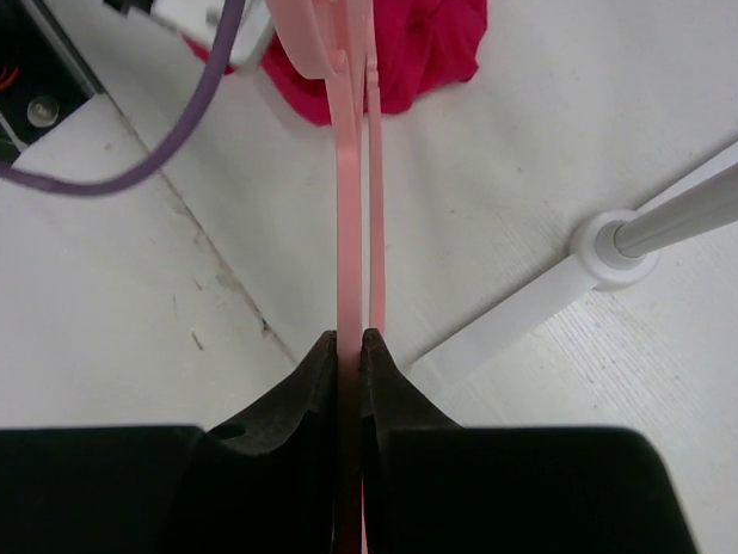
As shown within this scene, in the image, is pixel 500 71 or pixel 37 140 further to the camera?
pixel 37 140

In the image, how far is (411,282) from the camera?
0.377 m

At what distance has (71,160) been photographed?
0.414m

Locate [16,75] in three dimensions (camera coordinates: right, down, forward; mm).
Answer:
(-318, -181, 422)

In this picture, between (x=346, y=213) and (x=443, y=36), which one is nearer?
(x=346, y=213)

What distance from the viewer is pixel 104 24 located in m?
0.425

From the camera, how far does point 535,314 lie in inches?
13.74

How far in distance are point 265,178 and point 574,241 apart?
0.252 m

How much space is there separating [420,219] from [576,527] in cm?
35.8

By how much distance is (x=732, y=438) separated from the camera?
0.341 metres

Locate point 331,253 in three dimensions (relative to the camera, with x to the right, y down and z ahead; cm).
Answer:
(-3.1, -1.9, 38.6)

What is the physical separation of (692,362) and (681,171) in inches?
5.78

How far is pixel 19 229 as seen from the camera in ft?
1.362

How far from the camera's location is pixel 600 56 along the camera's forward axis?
0.377 m

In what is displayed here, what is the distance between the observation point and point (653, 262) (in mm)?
338

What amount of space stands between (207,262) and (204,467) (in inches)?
15.02

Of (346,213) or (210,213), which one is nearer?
(346,213)

